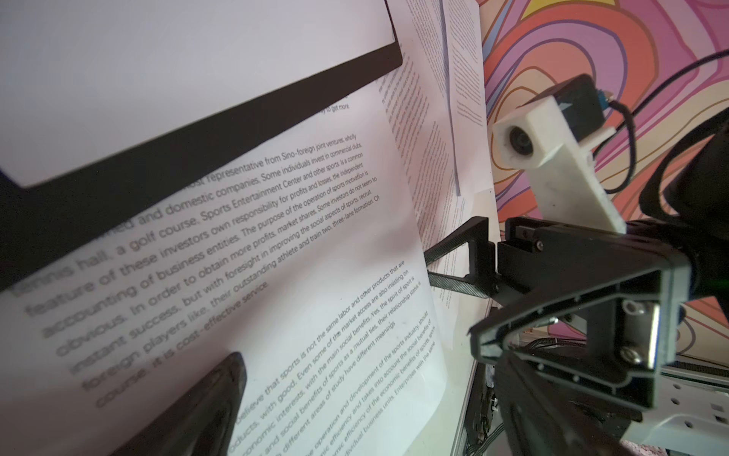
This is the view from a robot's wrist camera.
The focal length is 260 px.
Please tell me the depth of pixel 362,323 as seen from the camera.
=> Roughly 0.155m.
Which of these is closer to the viewer: pixel 466,399 or pixel 286,119?
=> Closer: pixel 286,119
whether pixel 535,388 is farther from the viewer than pixel 240,95
=> no
What's the range from the camera to pixel 163,81?
=> It's roughly 0.078m from the lens.
At what distance from the camera does pixel 596,266 appear?
=> Depth: 0.118m.
Between pixel 466,399 and pixel 240,95, what's the distance?
=> 0.372m or so.
